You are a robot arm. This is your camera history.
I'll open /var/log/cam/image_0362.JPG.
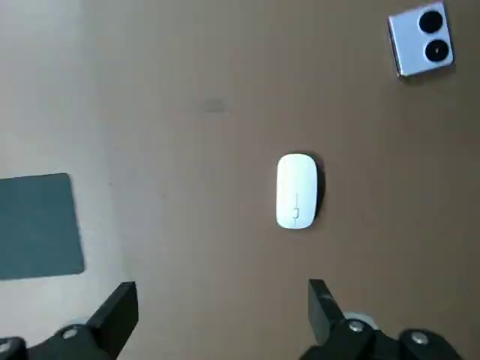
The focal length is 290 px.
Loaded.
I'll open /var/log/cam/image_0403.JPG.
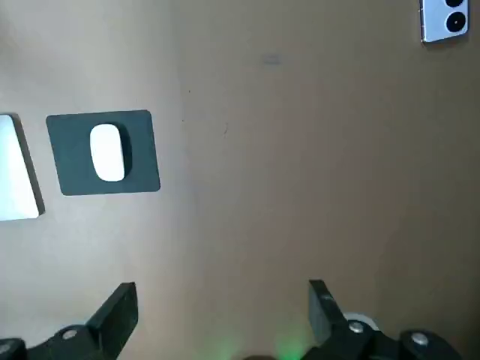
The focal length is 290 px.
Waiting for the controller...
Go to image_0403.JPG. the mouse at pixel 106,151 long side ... 11.3 cm.
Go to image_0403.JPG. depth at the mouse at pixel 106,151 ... 56.4 cm.
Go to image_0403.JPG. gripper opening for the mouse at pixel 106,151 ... 6.1 cm.
